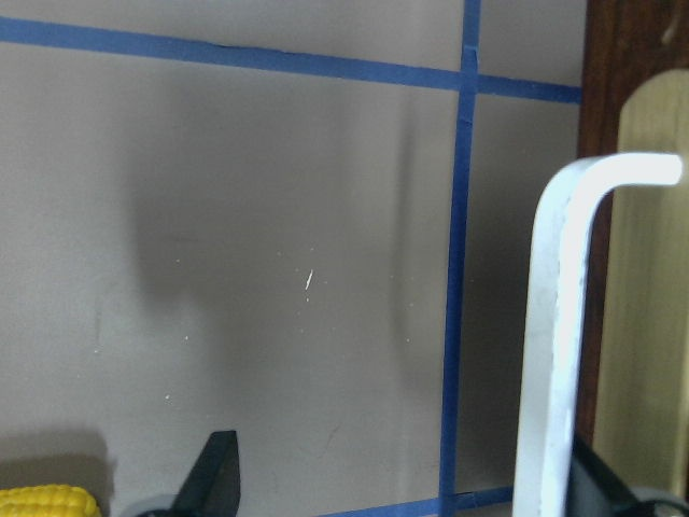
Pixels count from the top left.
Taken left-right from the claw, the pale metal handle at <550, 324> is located 40 mm right.
